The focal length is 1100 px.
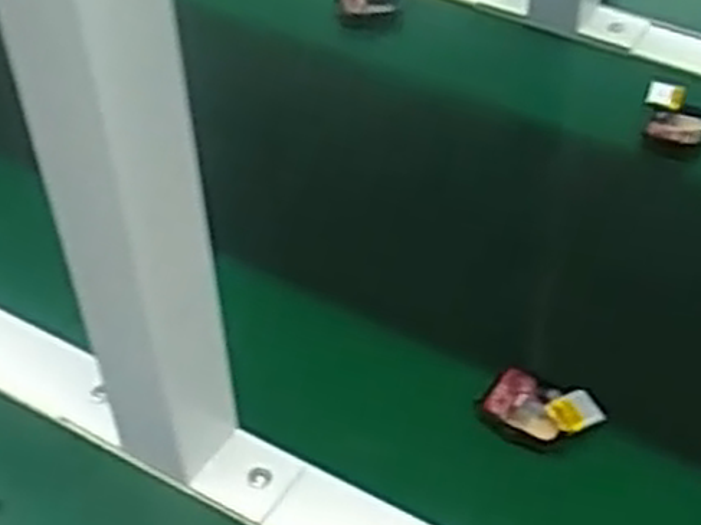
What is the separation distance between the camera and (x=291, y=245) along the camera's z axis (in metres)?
0.86

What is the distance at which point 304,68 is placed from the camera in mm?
817

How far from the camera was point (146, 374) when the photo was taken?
45.7cm

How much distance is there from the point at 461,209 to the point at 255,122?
0.17m

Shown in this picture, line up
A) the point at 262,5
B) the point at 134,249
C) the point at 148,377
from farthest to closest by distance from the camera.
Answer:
1. the point at 262,5
2. the point at 148,377
3. the point at 134,249

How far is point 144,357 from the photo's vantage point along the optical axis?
0.45m

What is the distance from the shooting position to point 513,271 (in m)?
0.90

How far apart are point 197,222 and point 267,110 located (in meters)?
0.41

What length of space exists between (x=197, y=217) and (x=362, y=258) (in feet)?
1.50

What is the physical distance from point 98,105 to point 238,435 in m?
0.21

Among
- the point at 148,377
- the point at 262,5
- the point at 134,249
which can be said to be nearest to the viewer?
the point at 134,249

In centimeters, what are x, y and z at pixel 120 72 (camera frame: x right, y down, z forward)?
(-7.4, -6.1, 35.9)

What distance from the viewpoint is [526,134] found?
2.745 ft

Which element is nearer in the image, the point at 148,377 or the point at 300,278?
the point at 148,377

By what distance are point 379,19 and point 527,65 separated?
114 millimetres

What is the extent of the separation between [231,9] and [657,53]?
29.7cm

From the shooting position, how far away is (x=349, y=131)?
840 mm

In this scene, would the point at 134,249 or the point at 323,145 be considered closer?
the point at 134,249

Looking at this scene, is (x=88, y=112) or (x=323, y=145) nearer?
(x=88, y=112)

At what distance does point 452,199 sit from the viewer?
86.1 centimetres

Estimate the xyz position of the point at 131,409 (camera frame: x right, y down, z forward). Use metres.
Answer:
(-0.095, 0.064, 0.482)

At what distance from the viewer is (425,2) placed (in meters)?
0.81

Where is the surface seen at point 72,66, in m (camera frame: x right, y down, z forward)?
(-0.087, -0.061, 0.351)
